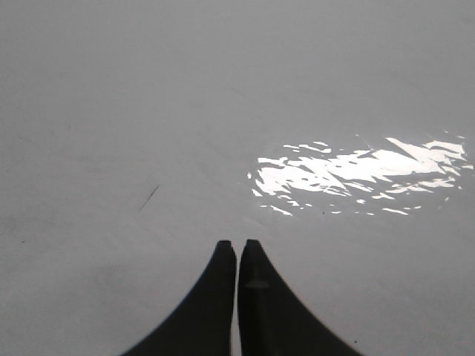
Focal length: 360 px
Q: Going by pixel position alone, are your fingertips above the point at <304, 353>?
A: Yes.
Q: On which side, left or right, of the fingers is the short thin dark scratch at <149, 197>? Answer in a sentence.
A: Relative to my fingers, the short thin dark scratch at <149, 197> is on my left.
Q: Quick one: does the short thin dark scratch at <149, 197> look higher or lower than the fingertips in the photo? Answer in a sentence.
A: The short thin dark scratch at <149, 197> is higher in the photo.
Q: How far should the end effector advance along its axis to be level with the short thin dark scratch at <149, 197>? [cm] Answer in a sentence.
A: Measured along the approach axis, the fingertips are short of the short thin dark scratch at <149, 197> by 8.1 cm.
